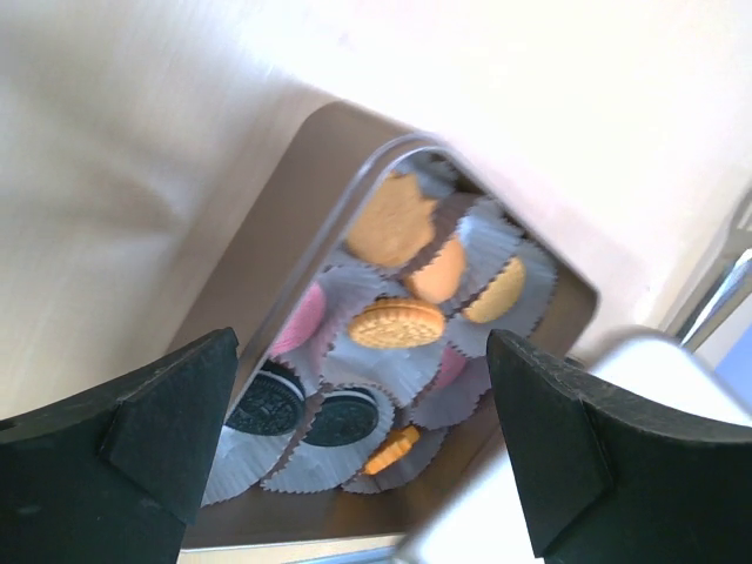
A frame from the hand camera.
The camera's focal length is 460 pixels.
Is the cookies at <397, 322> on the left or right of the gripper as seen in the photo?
Right.
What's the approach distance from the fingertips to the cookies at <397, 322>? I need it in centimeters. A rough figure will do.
4 centimeters.
